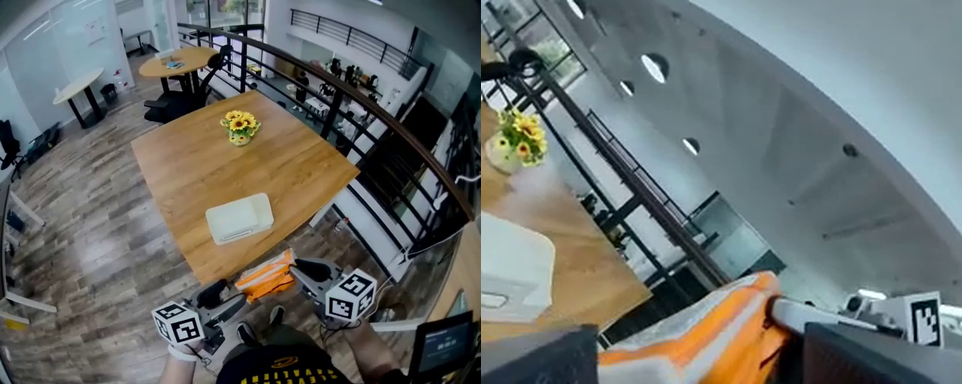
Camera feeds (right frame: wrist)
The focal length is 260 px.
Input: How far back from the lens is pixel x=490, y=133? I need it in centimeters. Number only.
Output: 67
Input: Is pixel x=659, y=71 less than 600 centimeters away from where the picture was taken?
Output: Yes.
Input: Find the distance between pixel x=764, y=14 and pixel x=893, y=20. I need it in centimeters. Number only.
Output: 93
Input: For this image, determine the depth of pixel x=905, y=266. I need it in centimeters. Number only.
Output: 393
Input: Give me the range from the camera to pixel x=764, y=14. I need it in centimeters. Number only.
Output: 157
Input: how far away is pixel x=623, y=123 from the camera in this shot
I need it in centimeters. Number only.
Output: 666
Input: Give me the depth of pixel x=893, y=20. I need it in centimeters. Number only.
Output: 148
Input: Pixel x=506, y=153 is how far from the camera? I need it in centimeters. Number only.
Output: 56
